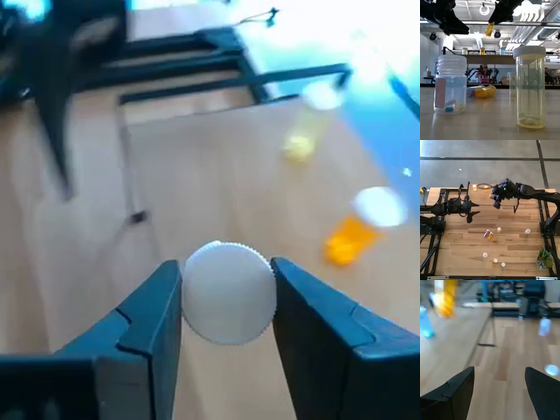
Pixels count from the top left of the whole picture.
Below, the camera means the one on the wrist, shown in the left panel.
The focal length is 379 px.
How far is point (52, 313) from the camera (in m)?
0.37
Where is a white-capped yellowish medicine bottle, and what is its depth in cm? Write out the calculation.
Location: (228, 290)
Edges: (229, 243), (229, 344)
Apparent size = 344 - 243 = 101 px
True size ≈ 2.6 cm
Distance from the camera = focal length * true size / apparent size = 379 * 2.6 / 101 = 9.8 cm
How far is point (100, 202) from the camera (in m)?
0.44
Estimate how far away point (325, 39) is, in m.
2.05
